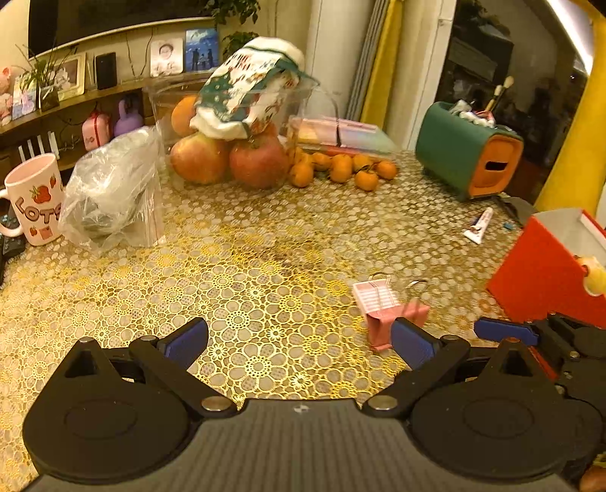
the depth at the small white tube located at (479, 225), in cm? 36.9 cm.
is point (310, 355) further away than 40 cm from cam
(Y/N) N.
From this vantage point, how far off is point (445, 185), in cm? 47.8 cm.
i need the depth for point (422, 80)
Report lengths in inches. 48.3 in.
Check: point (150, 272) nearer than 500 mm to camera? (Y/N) Y.
